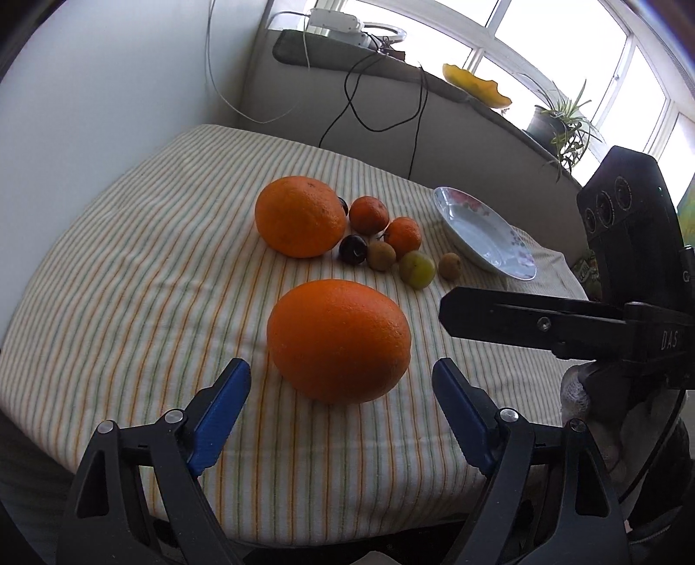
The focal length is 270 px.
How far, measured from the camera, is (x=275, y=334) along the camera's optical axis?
0.404 feet

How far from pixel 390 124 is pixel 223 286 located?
517 millimetres

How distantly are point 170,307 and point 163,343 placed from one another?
26 millimetres

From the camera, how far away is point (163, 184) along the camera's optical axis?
0.722ft

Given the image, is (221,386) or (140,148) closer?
(221,386)

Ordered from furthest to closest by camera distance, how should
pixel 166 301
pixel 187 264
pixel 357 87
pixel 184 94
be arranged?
pixel 357 87 > pixel 184 94 > pixel 187 264 > pixel 166 301

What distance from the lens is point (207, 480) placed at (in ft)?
0.314

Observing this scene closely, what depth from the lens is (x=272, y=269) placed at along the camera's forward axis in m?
0.195

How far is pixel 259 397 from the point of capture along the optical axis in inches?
5.30

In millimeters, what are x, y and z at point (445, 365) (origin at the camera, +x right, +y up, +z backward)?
(43, -32, -102)

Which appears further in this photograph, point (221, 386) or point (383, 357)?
point (383, 357)

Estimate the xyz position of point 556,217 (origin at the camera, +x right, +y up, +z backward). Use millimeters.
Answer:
(667, 221, -613)

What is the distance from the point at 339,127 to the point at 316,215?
1.454 feet

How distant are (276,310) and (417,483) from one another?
13.2cm

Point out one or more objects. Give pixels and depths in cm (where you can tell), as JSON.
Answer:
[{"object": "striped cloth", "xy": [130, 270], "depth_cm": 15.0}, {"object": "empty flowered plate", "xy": [478, 234], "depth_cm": 34.9}, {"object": "large orange", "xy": [339, 341], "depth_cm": 11.1}, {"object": "yellow dish", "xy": [475, 85], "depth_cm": 40.6}, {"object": "potted plant", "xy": [560, 121]}]

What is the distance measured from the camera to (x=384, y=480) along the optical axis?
0.401 feet

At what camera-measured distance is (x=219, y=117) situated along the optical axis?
1.303ft

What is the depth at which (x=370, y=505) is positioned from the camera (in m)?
0.111
